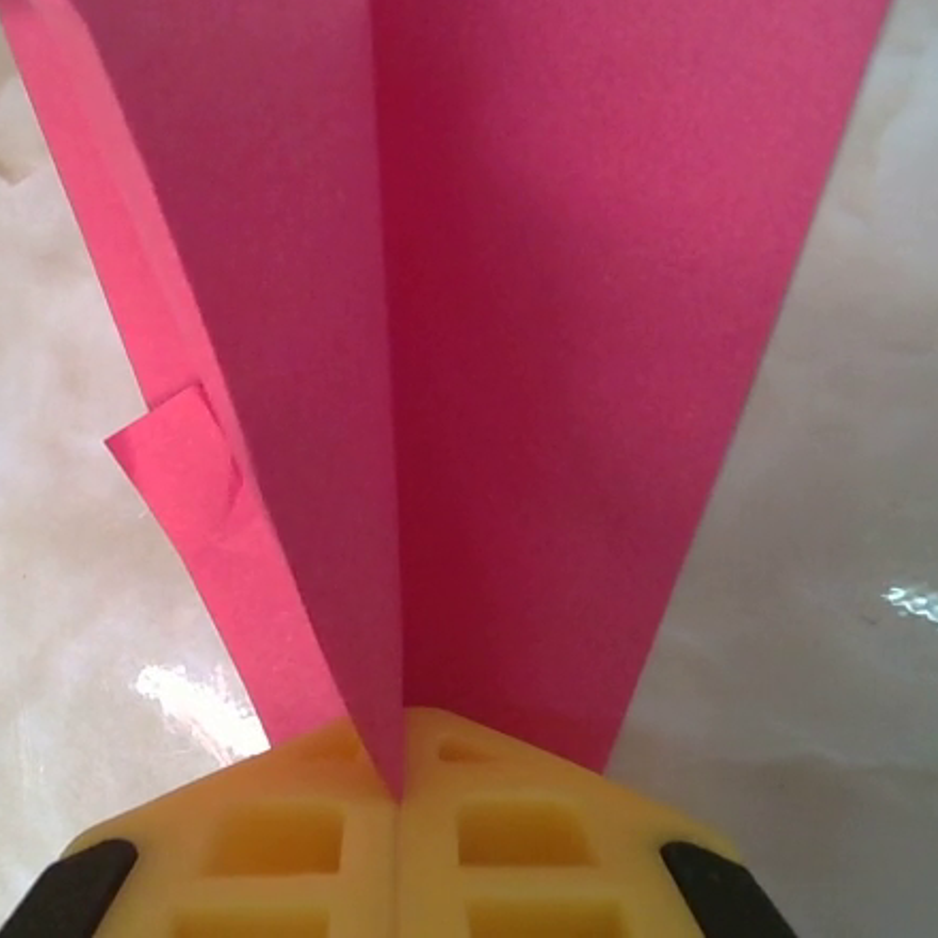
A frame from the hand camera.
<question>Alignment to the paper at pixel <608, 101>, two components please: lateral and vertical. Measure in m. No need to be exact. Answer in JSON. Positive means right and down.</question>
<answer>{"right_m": 0.02, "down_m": -0.07}</answer>
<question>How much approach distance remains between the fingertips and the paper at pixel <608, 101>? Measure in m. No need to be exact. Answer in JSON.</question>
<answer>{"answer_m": 0.03}</answer>
